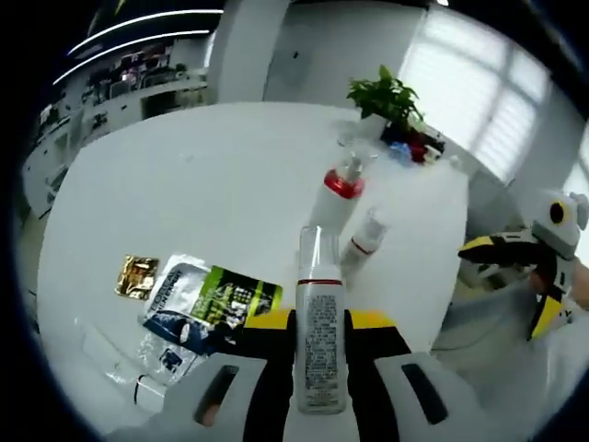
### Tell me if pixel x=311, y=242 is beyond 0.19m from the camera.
no

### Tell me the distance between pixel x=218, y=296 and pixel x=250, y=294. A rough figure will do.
about 0.04m

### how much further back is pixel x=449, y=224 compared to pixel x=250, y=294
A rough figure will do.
about 0.28m

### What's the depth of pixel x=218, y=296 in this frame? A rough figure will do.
about 0.20m

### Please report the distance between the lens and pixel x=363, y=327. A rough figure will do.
about 0.08m

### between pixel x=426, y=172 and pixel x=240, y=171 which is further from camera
pixel x=426, y=172

